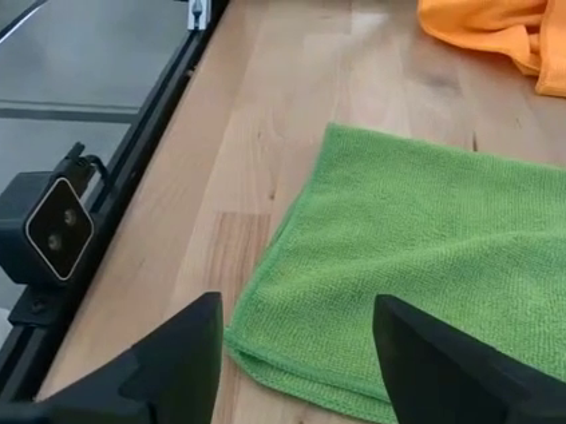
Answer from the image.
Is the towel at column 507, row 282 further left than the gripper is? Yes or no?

No.

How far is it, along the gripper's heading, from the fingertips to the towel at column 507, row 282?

10.9 cm.

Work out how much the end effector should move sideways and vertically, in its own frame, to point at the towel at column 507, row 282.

Right 11.4 cm; down 4.5 cm.

